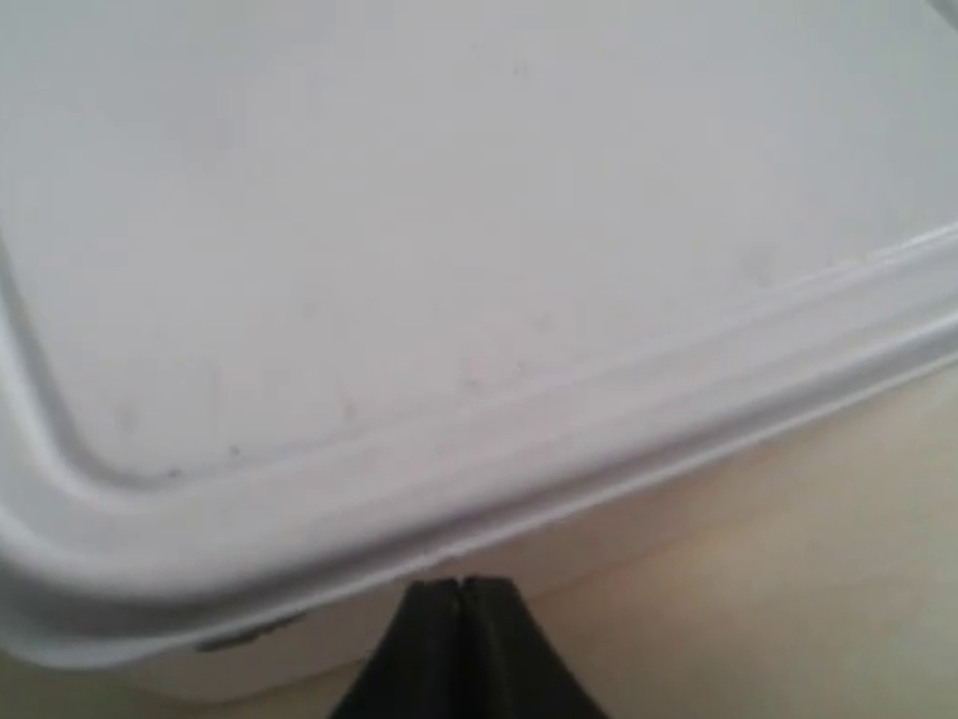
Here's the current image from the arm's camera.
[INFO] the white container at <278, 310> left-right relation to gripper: left
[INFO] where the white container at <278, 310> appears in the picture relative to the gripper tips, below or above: above
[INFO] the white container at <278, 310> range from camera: 11 centimeters
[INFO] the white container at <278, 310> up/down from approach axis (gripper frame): 4 centimeters up
